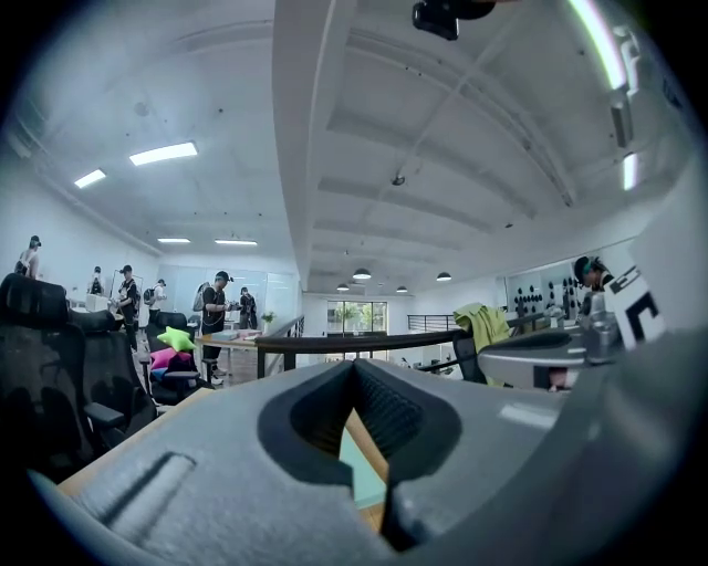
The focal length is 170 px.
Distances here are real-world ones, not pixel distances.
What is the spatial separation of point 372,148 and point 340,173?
793mm

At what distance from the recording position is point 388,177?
2.997m

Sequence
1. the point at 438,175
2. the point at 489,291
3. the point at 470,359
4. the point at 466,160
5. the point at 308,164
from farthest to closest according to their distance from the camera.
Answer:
the point at 489,291 → the point at 438,175 → the point at 466,160 → the point at 308,164 → the point at 470,359

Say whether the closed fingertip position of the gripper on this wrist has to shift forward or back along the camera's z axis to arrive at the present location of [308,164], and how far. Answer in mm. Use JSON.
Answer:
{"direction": "forward", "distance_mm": 952}

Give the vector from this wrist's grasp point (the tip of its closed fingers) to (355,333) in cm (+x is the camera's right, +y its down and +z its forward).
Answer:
(8.6, 239.3, 691.1)

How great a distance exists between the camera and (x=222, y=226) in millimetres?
4231

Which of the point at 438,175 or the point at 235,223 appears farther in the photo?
the point at 235,223

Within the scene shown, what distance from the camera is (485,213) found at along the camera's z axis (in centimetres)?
388.2

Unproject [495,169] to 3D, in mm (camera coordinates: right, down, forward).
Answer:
(2717, -2071, 2281)

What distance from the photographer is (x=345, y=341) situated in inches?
33.87

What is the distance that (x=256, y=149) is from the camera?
2.151 m

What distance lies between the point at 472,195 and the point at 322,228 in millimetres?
4062

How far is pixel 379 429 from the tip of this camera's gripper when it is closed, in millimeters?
49

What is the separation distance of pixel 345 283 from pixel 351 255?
1.577 m

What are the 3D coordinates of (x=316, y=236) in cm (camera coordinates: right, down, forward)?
(-114.1, -129.2, 505.8)

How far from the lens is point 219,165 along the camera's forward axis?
227.1 centimetres

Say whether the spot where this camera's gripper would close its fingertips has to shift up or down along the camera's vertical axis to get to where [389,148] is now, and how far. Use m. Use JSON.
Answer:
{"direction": "up", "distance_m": 2.195}

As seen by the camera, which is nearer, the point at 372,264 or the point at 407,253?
the point at 407,253

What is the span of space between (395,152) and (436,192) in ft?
5.122

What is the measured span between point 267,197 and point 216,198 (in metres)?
1.327

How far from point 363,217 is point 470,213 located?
3091 millimetres

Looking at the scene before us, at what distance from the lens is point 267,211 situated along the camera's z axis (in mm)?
3958

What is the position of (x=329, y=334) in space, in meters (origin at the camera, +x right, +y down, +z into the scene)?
(-1.044, 2.458, 6.878)

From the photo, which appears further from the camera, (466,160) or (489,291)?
(489,291)

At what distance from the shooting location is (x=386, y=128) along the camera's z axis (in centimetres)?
190.4

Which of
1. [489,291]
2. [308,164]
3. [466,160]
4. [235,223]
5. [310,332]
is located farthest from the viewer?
[310,332]

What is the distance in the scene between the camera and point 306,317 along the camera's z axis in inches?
273.84
